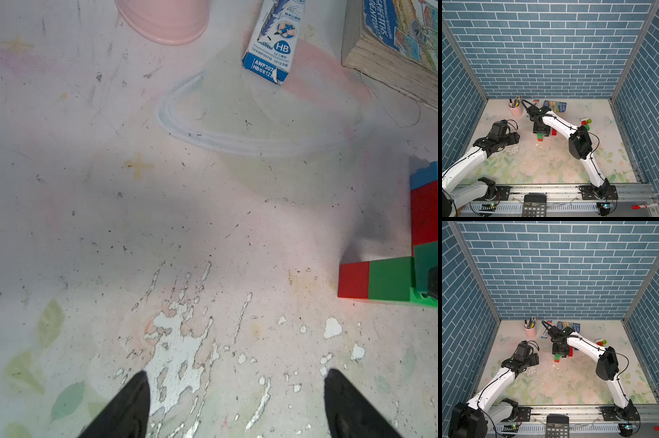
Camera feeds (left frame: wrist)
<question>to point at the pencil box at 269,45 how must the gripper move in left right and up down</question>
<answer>Roughly 0.035 m right and 0.137 m up.</answer>
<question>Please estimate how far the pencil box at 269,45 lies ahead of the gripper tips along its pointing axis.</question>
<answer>0.256 m in the pointing direction.</answer>
